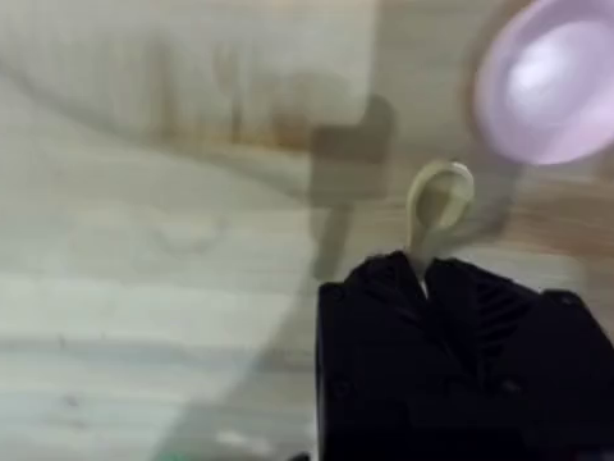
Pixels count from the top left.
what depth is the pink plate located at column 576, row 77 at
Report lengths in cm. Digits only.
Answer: 21.2
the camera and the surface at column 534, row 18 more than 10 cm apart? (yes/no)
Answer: yes
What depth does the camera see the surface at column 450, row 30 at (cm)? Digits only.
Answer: 20.4
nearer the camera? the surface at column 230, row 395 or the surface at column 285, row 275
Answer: surface at column 285, row 275
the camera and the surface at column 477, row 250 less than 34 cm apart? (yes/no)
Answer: yes
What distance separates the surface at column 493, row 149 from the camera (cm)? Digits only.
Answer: 23.5
